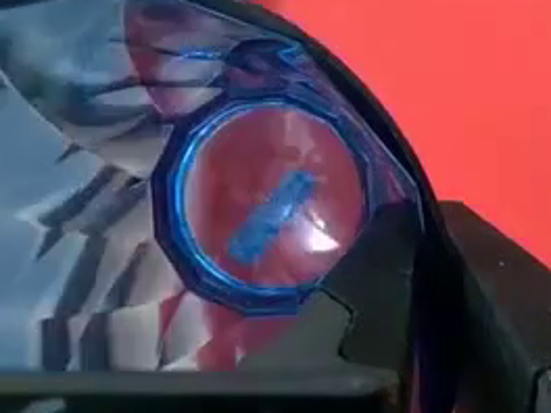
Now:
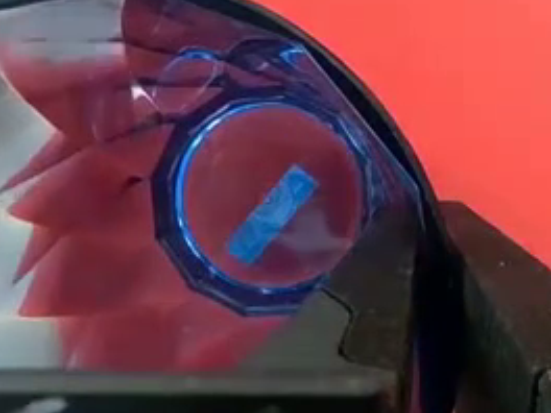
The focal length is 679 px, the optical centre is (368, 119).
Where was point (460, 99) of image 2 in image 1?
[451, 160]
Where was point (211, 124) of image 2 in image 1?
moved
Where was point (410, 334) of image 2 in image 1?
on the gripper
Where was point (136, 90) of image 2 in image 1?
moved
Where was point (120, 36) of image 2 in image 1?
moved
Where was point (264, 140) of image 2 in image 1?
moved
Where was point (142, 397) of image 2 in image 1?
on the gripper
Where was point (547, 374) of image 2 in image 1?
on the gripper
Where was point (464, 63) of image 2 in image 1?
[447, 135]
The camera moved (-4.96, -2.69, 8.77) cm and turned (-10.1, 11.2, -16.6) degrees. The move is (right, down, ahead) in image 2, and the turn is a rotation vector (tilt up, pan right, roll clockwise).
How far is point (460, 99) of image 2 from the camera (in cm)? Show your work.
Same point in image 1: (451, 160)
Lens distortion: small
Corrected for the turn = (451, 160) rotated by (10.1, -11.2, 16.6) degrees = (322, 44)
Shift in x = 322 - 460 = -138 px
Pixels from centre = 322 - 368 = -46 px
Depth = (focal length * move right - pixels from centre * move ahead) / shift = (679 * (-4.96) - (-46) * 8.77) / (-138) = (-3367.84 - (-403.42)) / (-138) = -2964.42 / (-138) = 21.5 cm
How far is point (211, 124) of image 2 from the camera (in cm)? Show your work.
Same point in image 1: it moved, so can't triangulate
Depth ≈ 11.7 cm
